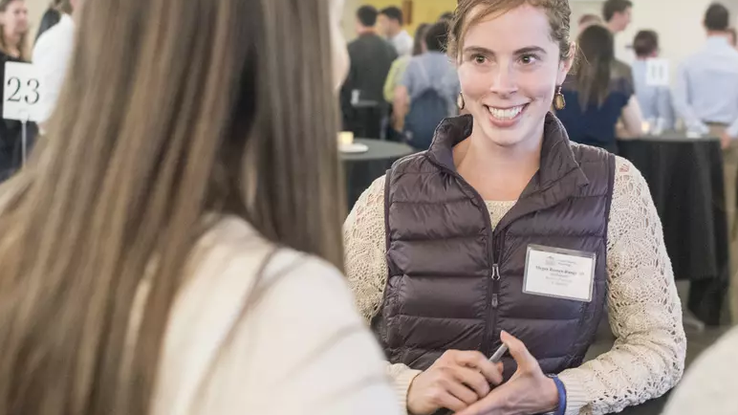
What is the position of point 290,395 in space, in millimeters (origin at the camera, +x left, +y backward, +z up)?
(55, -672, -132)

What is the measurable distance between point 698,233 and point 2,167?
12.4ft

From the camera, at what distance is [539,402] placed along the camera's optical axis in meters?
1.51

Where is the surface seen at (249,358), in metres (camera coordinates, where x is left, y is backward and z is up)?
(0.08, -0.68, -0.11)

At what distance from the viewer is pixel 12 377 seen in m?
0.74

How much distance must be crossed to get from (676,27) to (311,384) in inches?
365

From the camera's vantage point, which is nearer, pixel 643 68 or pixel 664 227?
pixel 664 227

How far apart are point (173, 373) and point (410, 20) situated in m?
11.3

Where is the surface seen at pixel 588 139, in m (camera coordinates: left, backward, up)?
(-1.13, -4.74, 0.35)

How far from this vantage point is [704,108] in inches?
232

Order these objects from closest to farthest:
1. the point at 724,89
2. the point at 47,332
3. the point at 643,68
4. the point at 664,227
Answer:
1. the point at 47,332
2. the point at 664,227
3. the point at 724,89
4. the point at 643,68

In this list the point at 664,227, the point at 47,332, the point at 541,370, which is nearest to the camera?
the point at 47,332

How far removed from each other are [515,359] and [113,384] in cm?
91

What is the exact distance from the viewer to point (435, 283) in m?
1.63

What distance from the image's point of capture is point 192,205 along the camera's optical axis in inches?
28.8

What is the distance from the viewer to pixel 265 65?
30.2 inches

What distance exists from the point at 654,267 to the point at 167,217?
1154mm

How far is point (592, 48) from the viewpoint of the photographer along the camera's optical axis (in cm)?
473

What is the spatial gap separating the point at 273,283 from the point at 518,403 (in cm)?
89

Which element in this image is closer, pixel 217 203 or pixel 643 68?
pixel 217 203

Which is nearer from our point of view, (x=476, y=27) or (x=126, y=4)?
(x=126, y=4)

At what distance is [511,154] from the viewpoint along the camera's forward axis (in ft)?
5.68

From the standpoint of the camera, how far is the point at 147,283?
0.71 m
